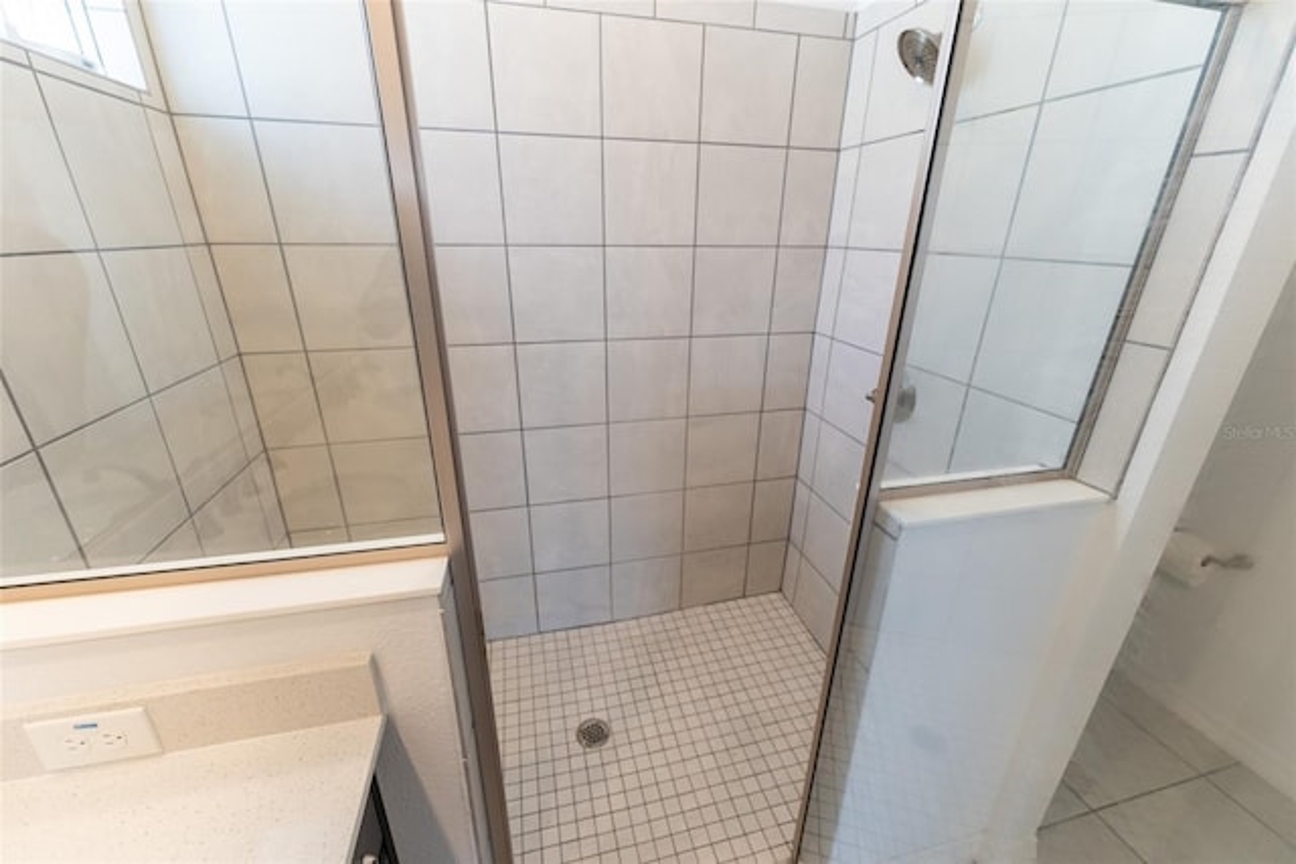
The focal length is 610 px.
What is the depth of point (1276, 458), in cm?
73.0
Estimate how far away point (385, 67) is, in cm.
47.4
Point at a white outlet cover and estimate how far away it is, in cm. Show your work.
Location: (92, 739)
Opposite edges: (33, 743), (154, 733)
Size in the image = sqrt((154 - 33)^2 + (743 - 733)^2) = 121 px
Real size: about 11.0 cm
Distance = focal length * real size / size in the image = 610 * 11.0 / 121 = 55.5 cm
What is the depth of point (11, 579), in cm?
56.4
